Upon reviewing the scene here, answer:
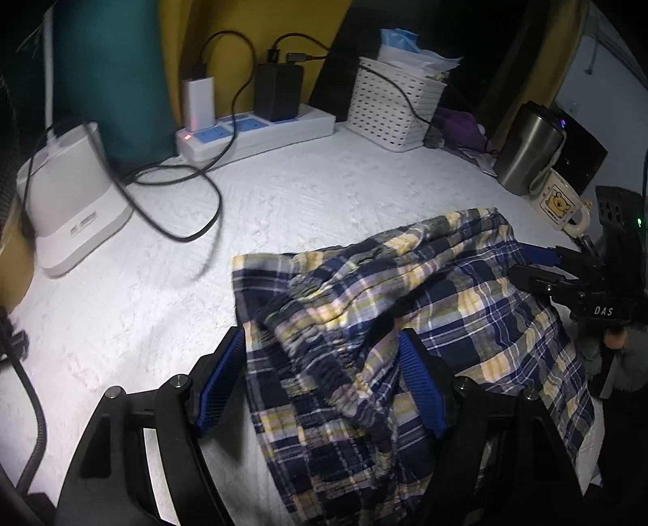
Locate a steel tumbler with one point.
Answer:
[527, 149]

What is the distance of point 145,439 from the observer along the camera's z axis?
0.250 ft

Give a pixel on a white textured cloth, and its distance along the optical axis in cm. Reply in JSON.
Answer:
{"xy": [303, 211], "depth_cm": 18.9}

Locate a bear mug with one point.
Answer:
(559, 202)

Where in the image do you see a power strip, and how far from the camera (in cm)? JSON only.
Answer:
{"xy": [258, 129], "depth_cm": 21.6}

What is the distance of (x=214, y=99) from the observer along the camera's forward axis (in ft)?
0.627

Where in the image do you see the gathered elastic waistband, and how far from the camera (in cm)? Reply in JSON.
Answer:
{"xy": [324, 344], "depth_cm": 9.1}

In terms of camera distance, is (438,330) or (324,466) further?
(438,330)

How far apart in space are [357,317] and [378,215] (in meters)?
0.129

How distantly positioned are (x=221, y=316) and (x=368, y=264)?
0.082 meters

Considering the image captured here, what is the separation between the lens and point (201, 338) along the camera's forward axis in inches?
4.54

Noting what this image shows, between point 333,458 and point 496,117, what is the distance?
0.842 metres

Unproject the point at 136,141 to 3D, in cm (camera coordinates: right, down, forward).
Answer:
(-16.9, -11.6, 15.6)

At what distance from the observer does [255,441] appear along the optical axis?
9.1 centimetres

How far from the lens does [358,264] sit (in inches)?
4.04

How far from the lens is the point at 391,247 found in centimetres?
10.8

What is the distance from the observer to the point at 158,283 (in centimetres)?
12.8

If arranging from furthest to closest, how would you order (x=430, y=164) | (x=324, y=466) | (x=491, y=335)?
(x=430, y=164) → (x=491, y=335) → (x=324, y=466)

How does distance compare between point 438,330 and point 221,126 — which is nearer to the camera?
point 438,330

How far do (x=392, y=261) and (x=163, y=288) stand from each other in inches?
5.04

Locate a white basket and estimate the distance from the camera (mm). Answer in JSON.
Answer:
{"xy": [397, 108], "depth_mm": 249}

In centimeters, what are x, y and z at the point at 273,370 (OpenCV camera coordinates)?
(-2.3, 4.6, 10.6)

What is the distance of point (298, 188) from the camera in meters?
0.206
